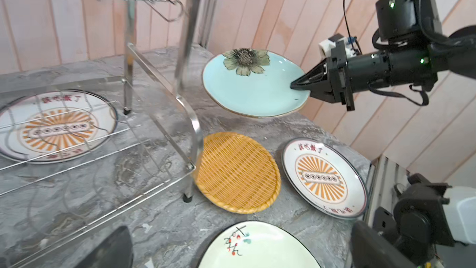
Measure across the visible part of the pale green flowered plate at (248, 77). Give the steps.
Physical span ≈ 16.7 cm
Opposite edges: (202, 77), (289, 86)
Apparent span = sqrt((289 - 202)^2 + (86 - 77)^2) = 87 px
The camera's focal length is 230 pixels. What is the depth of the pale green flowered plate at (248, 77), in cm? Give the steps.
Distance = focal length * physical span / apparent span = 230 * 16.7 / 87 = 44.1 cm
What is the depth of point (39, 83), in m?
0.478
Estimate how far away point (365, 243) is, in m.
0.083
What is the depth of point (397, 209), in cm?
38.1
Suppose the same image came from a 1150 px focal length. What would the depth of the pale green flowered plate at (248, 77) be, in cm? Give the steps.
Distance = focal length * physical span / apparent span = 1150 * 16.7 / 87 = 220.7 cm
